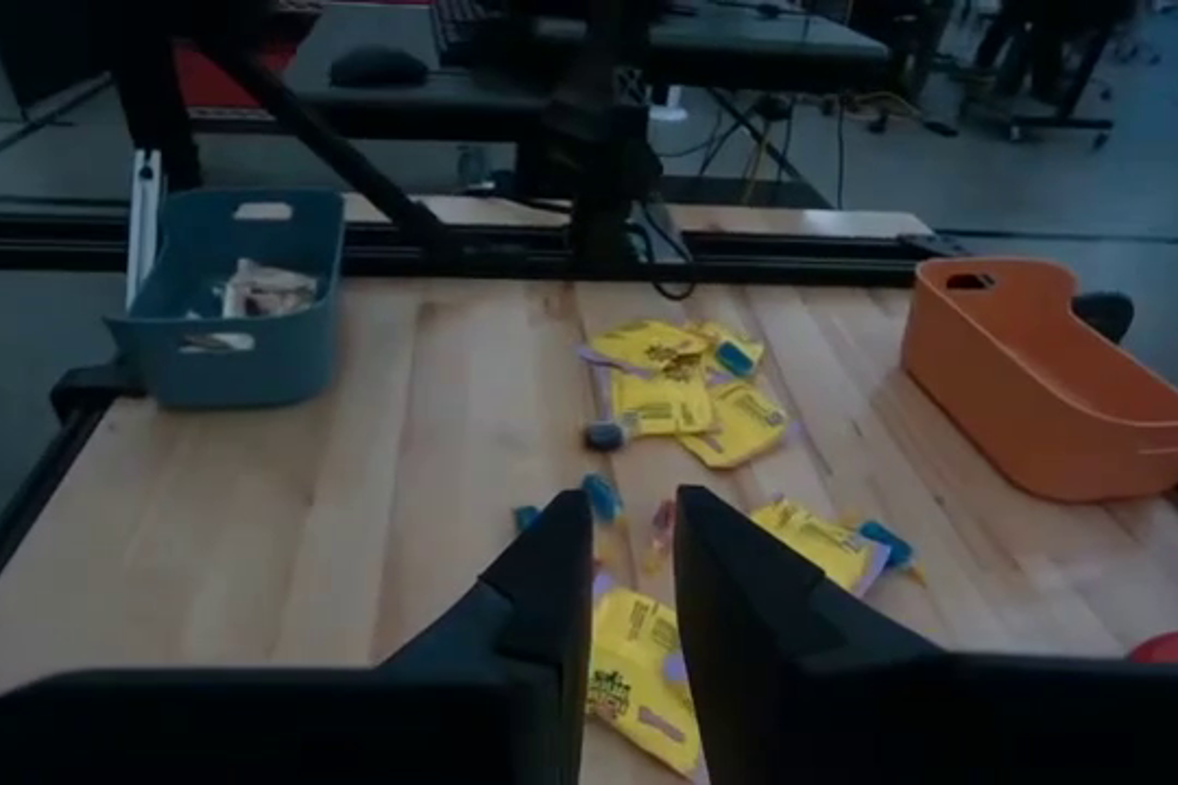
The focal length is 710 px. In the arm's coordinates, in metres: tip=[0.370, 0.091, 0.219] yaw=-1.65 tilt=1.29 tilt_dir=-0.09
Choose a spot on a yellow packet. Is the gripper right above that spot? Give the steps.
Yellow packet: at (633, 677)
Where the gripper would land: below the image
Offset right in the image ≈ 0.037 m
Offset up in the image ≈ 0.108 m
Image right, in the arm's axes = (cos(yaw), sin(yaw)) = (cos(-1.65), sin(-1.65)) = (-0.079, -0.997)
Image up, in the arm's axes = (-sin(yaw), cos(yaw)) = (0.997, -0.079)
Move = offset right * image right + offset up * image up = 0.037 * (-0.079, -0.997) + 0.108 * (0.997, -0.079) = (0.105, -0.045) m
Target = tip + move = (0.370, 0.091) + (0.105, -0.045) = (0.475, 0.046) m
Distance to move = sqrt(0.105^2 + (-0.045)^2) = 0.114 m
Lined up (within 0.02 m)? 0.114 >= 0.02, so no
